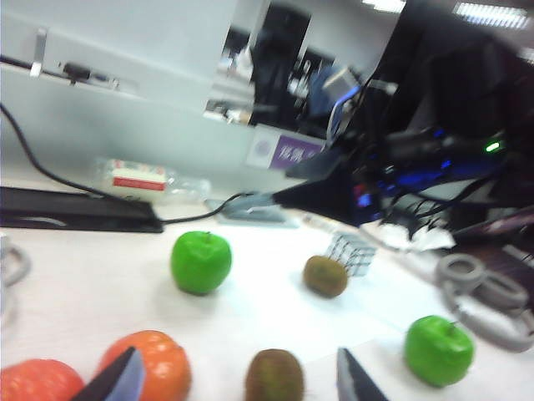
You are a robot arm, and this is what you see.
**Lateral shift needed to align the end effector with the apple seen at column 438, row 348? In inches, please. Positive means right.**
8.0

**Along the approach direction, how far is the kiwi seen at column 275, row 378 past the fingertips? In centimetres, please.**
15.9

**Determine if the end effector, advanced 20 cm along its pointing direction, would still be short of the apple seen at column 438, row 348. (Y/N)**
Y

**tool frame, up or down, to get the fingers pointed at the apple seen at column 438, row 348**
down

